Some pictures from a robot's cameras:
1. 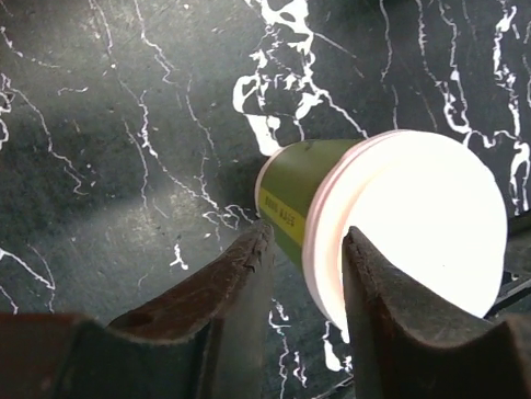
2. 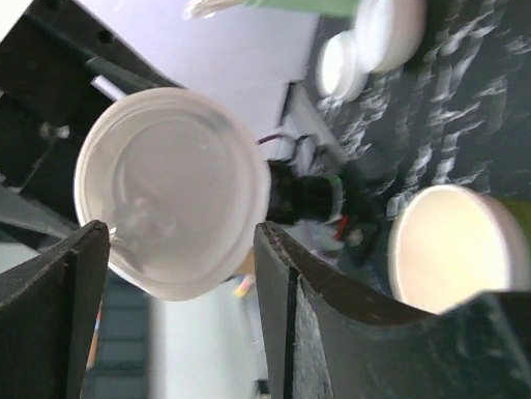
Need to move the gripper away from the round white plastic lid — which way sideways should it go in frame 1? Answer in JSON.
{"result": "left"}
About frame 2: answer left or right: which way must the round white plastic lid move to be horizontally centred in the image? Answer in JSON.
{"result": "right"}
